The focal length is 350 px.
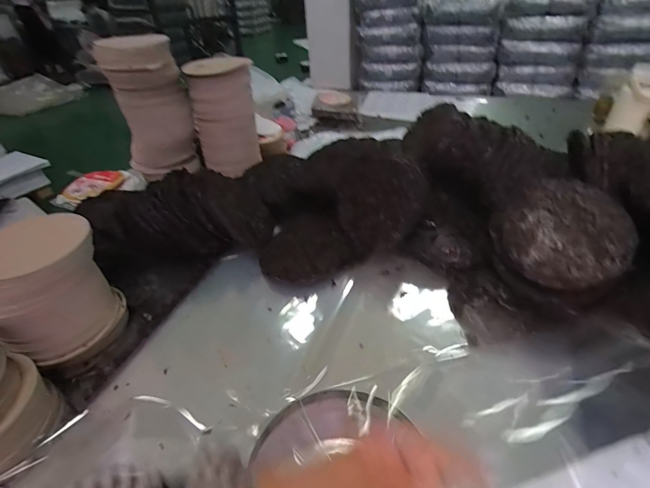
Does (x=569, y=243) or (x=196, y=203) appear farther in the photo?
(x=196, y=203)

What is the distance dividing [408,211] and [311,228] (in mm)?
251

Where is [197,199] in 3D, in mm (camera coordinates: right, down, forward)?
(-257, -91, 701)

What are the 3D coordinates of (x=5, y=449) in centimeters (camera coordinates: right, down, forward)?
(-39.9, 25.7, 43.3)

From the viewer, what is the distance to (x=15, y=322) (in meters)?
0.469

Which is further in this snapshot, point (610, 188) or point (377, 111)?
point (377, 111)

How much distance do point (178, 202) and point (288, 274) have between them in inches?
10.24

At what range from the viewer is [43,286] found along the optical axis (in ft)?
1.532

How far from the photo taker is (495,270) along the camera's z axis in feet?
2.182

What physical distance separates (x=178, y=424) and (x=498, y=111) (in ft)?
5.071

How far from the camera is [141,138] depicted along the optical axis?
0.844 metres

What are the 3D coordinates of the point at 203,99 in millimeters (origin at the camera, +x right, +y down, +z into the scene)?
(-306, -362, 871)

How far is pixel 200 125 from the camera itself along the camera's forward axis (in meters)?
0.907

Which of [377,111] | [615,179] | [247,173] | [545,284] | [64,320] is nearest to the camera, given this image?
[64,320]

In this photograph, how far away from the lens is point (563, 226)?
2.020ft

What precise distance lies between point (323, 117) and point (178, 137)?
2.209 ft

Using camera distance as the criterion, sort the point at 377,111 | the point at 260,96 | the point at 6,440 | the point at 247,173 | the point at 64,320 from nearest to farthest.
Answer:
the point at 6,440, the point at 64,320, the point at 247,173, the point at 377,111, the point at 260,96

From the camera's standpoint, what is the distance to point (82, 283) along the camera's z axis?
0.511 meters

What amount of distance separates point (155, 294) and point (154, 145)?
15.34 inches

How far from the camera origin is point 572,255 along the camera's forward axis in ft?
1.954

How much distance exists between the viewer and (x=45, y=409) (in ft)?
1.593

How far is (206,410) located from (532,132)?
4.432ft

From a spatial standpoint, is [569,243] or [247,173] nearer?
[569,243]
